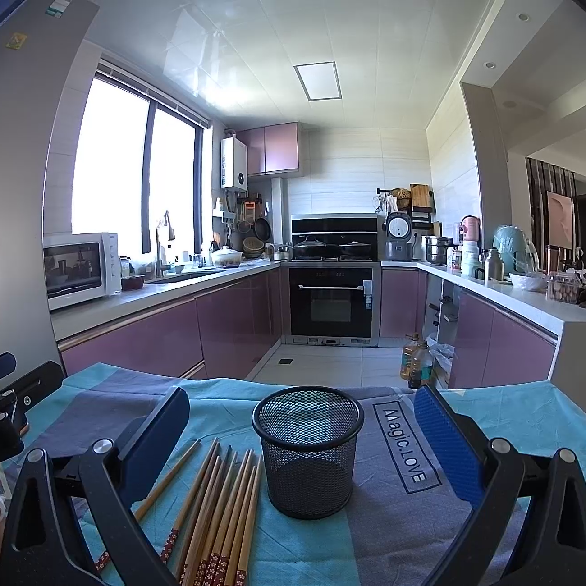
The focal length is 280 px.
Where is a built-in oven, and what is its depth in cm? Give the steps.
Position in the image: (334, 298)
Opposite edges: (290, 301), (379, 304)
Span in pixels = √((379 − 290)² + (304 − 301)²) = 89 px
Physical span ≈ 80.7 cm
Distance from the camera = focal length × physical span ÷ span in pixels = 280 × 80.7 ÷ 89 = 253.9 cm
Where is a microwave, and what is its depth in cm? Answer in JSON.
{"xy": [81, 263], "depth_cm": 73.6}
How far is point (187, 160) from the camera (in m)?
2.061
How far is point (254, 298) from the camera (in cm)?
198.5
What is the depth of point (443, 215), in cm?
224.9
